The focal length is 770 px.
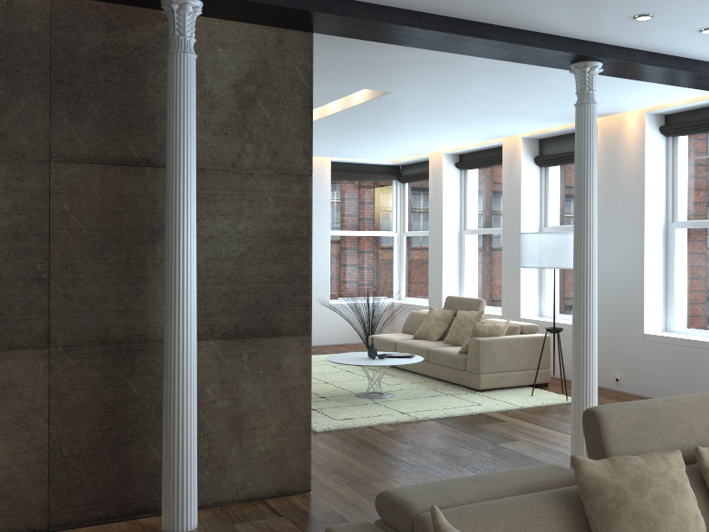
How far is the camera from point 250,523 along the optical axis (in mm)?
4328

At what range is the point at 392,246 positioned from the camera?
1324cm

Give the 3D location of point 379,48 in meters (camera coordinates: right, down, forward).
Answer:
(0.18, -1.58, 5.51)

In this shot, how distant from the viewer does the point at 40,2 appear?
162 inches

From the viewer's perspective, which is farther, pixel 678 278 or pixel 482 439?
pixel 678 278

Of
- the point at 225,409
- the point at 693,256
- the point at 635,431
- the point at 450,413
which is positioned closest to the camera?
the point at 635,431

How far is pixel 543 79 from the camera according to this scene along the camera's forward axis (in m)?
6.46

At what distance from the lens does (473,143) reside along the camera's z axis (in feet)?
34.0

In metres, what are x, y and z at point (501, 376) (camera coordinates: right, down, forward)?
(1.60, 1.20, 8.33)

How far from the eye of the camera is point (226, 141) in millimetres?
4584

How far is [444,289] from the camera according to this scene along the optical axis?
11.5m

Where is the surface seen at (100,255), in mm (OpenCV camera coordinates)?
(-1407, -58, 4282)

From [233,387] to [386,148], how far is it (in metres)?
6.85

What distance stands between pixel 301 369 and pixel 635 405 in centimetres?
235

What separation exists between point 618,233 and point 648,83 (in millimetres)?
2161

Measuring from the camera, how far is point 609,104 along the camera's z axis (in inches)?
297

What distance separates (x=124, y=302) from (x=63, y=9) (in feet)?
5.35

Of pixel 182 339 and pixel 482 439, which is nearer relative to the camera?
pixel 182 339

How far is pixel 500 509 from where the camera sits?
2.55 m

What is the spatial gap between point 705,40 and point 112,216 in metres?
4.09

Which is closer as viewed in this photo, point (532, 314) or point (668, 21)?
point (668, 21)

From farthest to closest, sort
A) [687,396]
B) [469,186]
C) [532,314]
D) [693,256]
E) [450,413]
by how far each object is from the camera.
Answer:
[469,186], [532,314], [693,256], [450,413], [687,396]

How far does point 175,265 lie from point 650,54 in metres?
3.75
